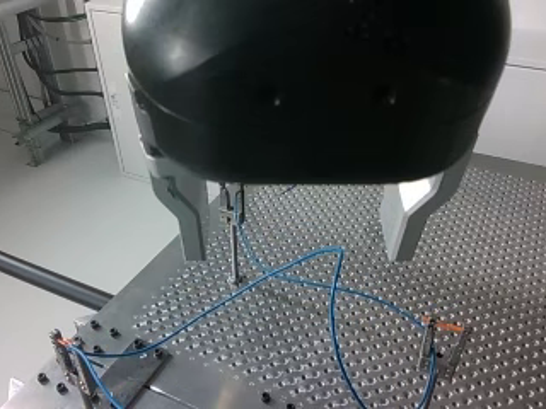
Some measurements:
**Question:** I'd like the distance from the camera to the spot at [21, 96]. (in centimetres)
**Answer:** 220.2 centimeters

**Question:** What distance separates the spot at [55, 164] from the camera? (in centimetres)
**Answer:** 238.4 centimeters

**Question:** Is the spot at [360, 380] set back farther from the camera than the spot at [470, 259]? (yes/no)
**Answer:** no

